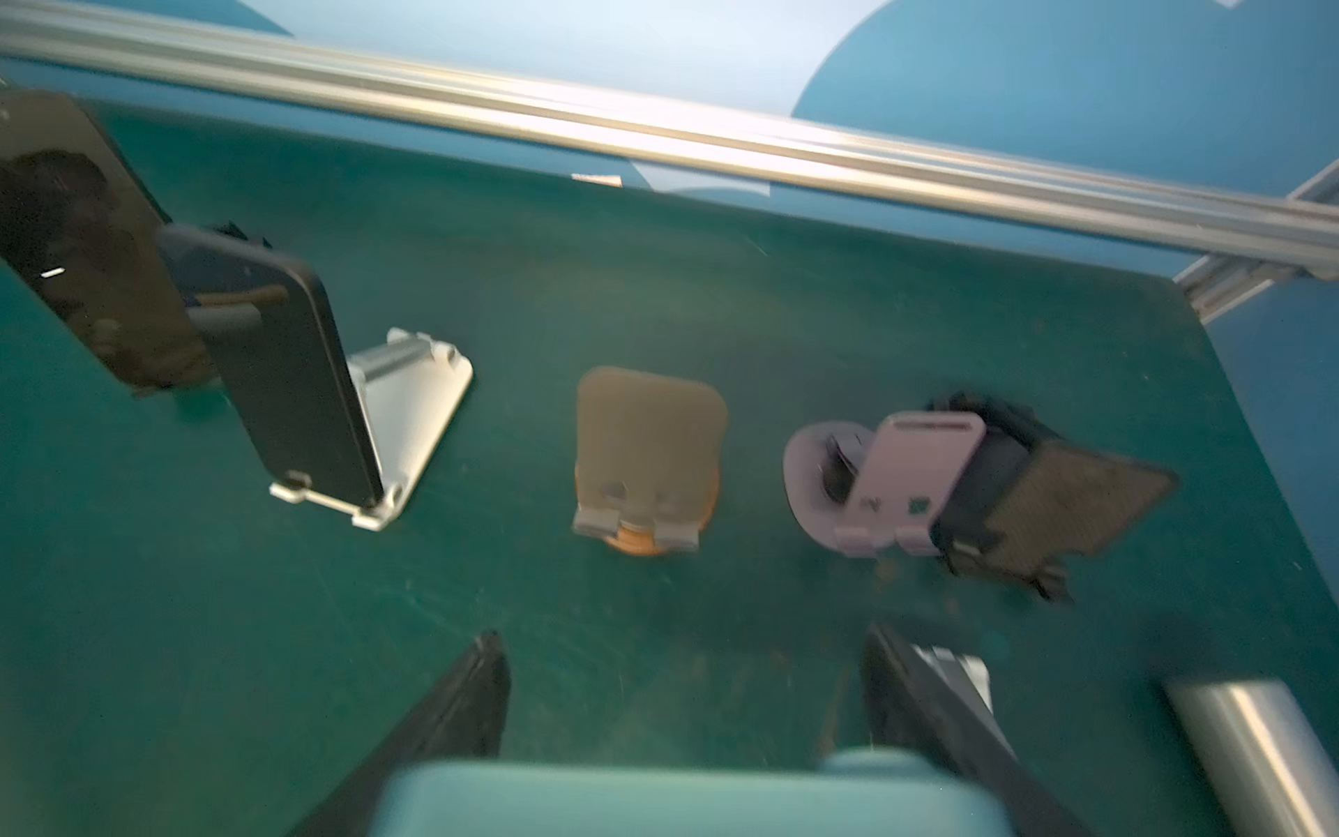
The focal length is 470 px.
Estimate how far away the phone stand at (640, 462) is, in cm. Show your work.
Real span ≈ 6.8 cm
Endpoints: (578, 455), (718, 472)
Span in pixels = √((718 − 578)² + (472 − 455)²) = 141 px
Distance = focal length × real span ÷ span in pixels = 470 × 6.8 ÷ 141 = 22.7 cm
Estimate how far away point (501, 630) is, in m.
0.262
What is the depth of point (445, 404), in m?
0.312
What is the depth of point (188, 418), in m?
0.306
